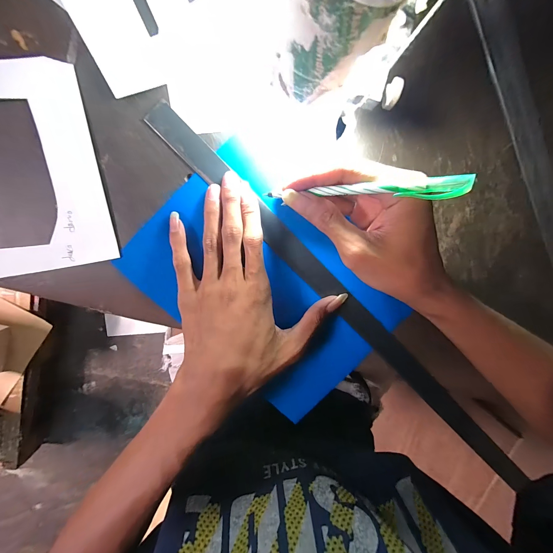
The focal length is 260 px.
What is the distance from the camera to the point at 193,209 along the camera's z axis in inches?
9.11

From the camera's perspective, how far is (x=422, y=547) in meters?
0.220

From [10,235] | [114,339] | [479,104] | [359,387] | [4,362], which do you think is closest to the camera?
[10,235]

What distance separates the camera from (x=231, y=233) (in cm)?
21.7

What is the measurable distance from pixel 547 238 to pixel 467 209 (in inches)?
3.67

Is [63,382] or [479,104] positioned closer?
[479,104]

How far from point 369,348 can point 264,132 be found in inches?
8.93

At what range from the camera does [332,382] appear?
267mm

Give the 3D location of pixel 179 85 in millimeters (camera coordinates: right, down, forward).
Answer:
(-81, -159, 218)

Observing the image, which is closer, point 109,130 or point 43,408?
point 109,130

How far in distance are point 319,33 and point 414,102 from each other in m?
0.164

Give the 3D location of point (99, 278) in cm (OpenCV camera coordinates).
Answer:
(-15.9, 0.2, 23.5)

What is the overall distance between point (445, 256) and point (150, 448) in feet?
1.057

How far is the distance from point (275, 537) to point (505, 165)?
0.383 m

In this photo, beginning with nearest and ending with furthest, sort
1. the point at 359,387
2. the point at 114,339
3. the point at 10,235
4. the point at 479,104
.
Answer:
1. the point at 10,235
2. the point at 479,104
3. the point at 359,387
4. the point at 114,339

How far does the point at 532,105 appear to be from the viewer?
24.5cm

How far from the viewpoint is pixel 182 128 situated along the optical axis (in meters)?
0.222

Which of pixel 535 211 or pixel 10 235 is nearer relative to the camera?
pixel 10 235

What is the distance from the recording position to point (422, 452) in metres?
0.846

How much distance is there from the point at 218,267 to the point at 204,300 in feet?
0.098

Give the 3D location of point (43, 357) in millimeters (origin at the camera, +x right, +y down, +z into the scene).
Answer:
(-819, 284, 921)

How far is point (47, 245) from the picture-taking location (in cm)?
22.5

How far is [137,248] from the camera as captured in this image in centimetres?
23.3
